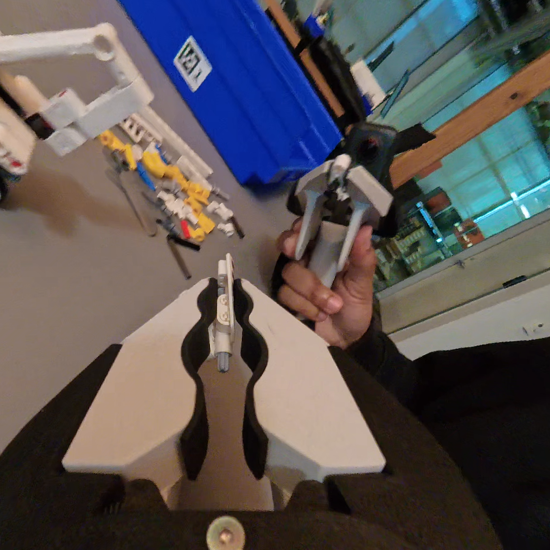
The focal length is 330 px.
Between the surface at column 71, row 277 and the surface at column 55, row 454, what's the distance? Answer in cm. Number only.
11.8
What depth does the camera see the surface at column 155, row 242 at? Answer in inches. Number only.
8.6
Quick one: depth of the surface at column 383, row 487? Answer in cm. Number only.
6.0
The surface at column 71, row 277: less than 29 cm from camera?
yep
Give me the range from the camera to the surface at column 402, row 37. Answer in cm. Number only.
565.1
